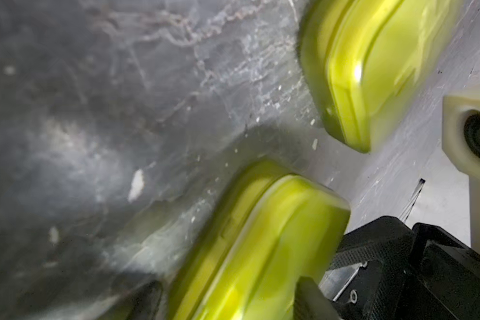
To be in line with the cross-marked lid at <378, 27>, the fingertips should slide 3.7 cm to the right.
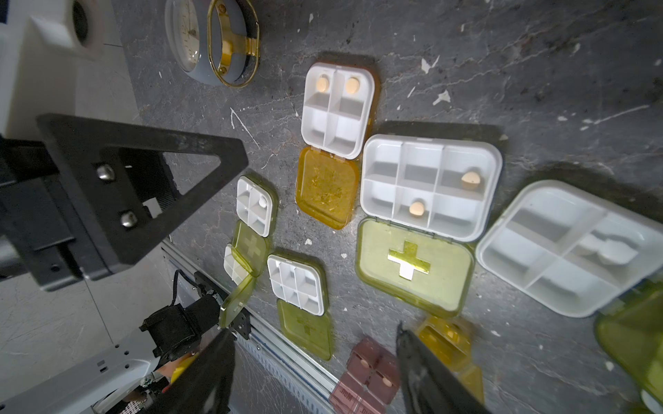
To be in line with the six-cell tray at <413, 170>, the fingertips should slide 7.1 cm to the right.
